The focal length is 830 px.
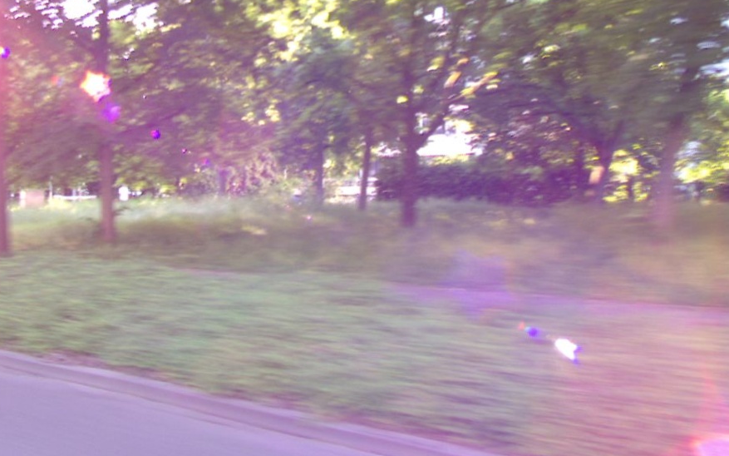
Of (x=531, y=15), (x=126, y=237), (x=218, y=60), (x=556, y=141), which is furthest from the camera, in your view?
(x=556, y=141)

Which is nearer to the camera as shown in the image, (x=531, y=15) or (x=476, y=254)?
(x=476, y=254)

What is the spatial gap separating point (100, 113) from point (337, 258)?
7.17m

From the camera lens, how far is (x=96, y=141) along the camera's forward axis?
17405mm

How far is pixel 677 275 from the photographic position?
1083cm

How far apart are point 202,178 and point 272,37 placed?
4545 mm

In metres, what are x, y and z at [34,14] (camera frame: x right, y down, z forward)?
(-6.37, -4.00, 15.16)

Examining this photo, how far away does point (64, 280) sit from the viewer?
30.0 feet

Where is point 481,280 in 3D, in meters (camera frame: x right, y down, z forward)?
(1.53, 0.66, 11.44)

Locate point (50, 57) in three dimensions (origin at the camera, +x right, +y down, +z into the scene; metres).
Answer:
(-6.10, -3.22, 15.35)

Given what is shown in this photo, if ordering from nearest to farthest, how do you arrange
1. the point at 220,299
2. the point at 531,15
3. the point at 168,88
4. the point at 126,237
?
the point at 220,299 → the point at 168,88 → the point at 126,237 → the point at 531,15

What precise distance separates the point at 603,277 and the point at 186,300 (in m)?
5.81

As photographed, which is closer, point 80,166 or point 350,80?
point 80,166

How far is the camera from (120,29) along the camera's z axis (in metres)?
19.1

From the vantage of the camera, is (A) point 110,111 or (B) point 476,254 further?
(A) point 110,111

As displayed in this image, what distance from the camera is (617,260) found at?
39.4ft

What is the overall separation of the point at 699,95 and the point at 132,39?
13557mm

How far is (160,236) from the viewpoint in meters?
19.2

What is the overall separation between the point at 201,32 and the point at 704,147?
23343 mm

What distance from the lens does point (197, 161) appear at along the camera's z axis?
18.3m

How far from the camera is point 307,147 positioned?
76.8 ft

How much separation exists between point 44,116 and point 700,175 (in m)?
26.3

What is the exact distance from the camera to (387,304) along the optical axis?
7.45 m
